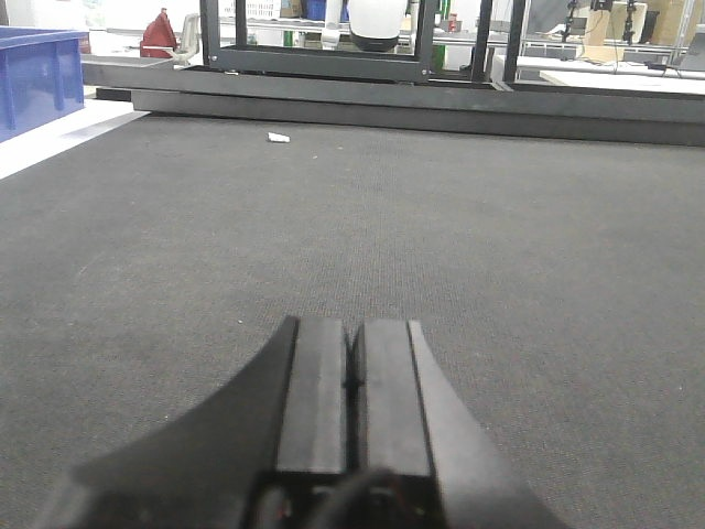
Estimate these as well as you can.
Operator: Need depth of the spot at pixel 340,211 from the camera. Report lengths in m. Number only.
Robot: 0.598
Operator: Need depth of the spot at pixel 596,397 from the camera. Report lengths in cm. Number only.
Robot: 33.0
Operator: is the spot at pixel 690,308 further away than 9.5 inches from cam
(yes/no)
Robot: yes
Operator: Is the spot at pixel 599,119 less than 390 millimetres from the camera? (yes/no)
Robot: no
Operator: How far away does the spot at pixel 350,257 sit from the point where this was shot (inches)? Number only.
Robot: 19.3
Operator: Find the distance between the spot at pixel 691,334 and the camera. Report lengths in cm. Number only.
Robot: 40.0
